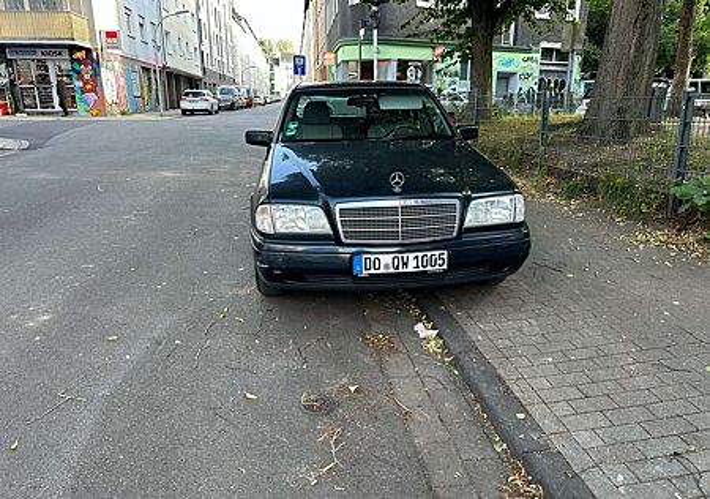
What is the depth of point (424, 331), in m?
3.965
